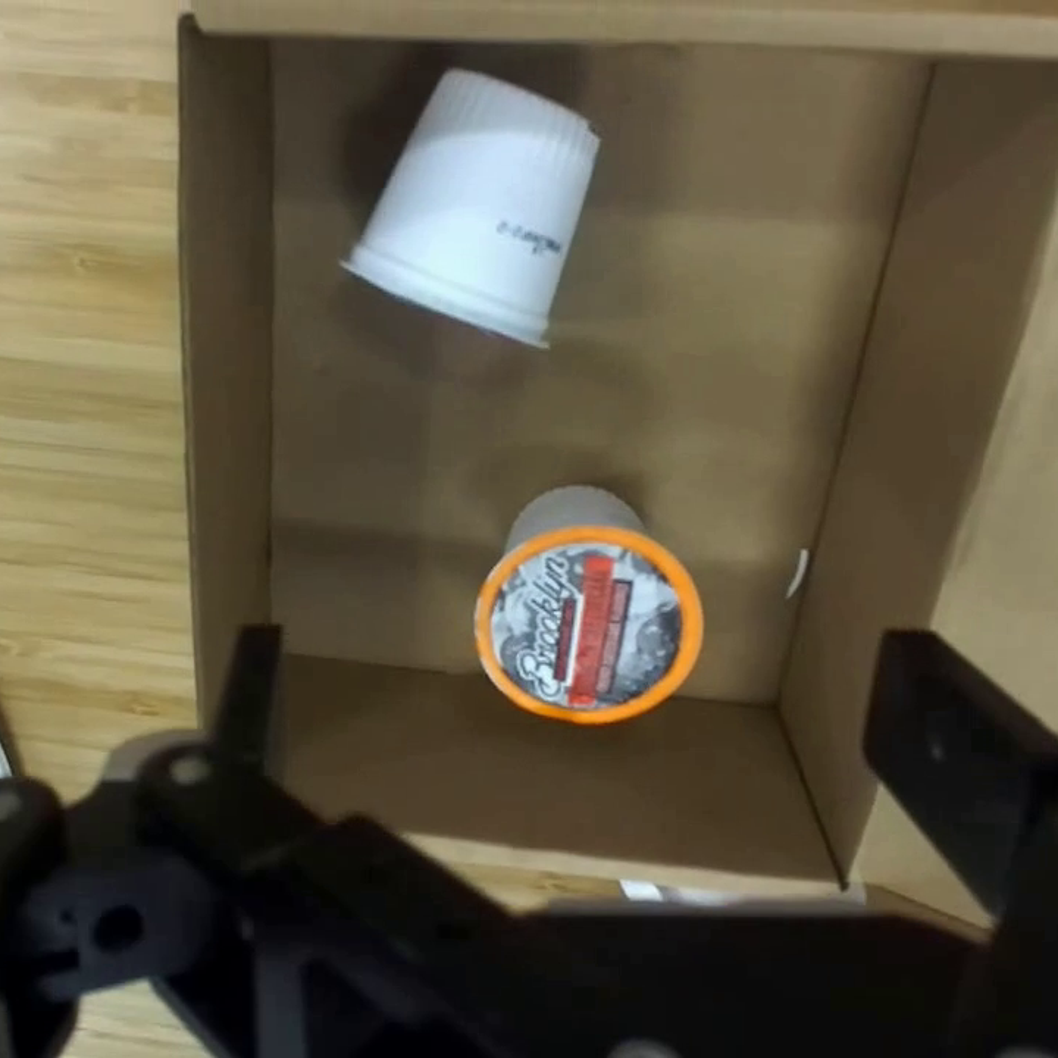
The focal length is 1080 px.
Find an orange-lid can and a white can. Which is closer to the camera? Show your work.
Orange-lid can: pixel (589, 625), depth ≈ 24.3 cm
White can: pixel (476, 213), depth ≈ 20.8 cm
Depths: 20.8 < 24.3
Closer to the camera: white can
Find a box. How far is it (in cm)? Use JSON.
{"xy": [927, 443], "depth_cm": 21.3}
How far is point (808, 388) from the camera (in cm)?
26.1
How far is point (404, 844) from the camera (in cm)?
9.6
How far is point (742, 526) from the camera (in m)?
0.278
